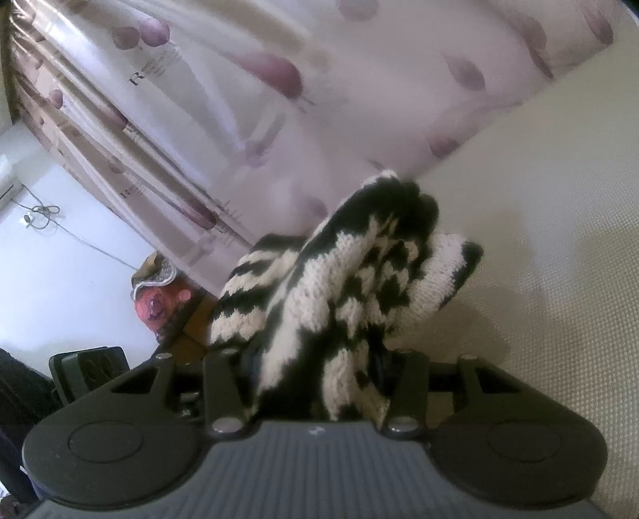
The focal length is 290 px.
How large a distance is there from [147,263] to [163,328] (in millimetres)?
304

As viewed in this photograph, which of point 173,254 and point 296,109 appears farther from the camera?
point 173,254

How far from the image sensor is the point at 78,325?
120.7 centimetres

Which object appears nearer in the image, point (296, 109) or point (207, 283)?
point (296, 109)

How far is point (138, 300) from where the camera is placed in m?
1.153

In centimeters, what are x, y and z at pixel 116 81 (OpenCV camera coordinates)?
(-59.6, -53.8, 61.7)

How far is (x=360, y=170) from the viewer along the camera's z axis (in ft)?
2.143

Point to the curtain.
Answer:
[280, 100]

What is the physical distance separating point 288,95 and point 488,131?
37.6 centimetres

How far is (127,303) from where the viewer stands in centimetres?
138.9

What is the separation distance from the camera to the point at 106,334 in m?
1.285

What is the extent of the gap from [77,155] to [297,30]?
4.037ft

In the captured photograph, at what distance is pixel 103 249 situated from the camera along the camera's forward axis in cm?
136.4

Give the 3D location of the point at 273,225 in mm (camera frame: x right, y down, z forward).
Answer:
(-120, -102, 854)

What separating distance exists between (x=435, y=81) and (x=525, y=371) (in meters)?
0.499

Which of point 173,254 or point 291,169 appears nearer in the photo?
point 291,169

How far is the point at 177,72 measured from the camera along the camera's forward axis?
0.618 m

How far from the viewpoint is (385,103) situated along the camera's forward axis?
48.9 centimetres
